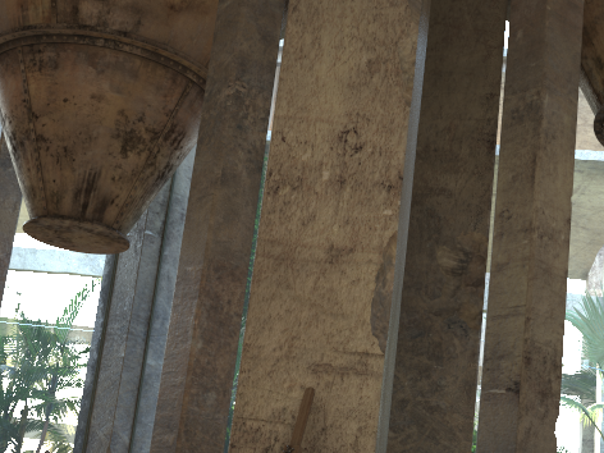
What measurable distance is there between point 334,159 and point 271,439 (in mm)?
1312

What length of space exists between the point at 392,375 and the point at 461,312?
2871 mm

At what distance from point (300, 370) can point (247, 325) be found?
1.02ft

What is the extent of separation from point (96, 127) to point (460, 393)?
329 centimetres

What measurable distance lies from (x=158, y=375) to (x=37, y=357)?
6.02m

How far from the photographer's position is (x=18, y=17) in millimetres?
8090

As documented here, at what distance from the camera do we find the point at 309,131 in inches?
207

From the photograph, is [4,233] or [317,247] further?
[4,233]

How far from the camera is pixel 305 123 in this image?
17.3 feet

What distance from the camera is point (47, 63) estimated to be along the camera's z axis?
8039mm

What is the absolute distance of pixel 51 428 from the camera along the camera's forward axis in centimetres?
3867

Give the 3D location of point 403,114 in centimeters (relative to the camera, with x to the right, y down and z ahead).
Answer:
(46, -51, 523)

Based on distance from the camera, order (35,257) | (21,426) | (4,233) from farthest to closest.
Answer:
(35,257), (21,426), (4,233)

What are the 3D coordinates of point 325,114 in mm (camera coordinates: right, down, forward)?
(106, -517, 5275)

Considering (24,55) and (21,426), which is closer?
(24,55)

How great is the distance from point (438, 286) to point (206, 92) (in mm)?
2518

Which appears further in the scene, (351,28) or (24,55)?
(24,55)

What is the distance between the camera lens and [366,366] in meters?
4.87

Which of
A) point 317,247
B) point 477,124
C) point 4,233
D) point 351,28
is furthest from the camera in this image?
point 4,233

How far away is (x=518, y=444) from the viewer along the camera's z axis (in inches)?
240

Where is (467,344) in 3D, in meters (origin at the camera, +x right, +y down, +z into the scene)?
(1.22, 0.88, 8.41)

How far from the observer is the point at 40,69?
26.5ft

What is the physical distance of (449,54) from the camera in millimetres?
9200
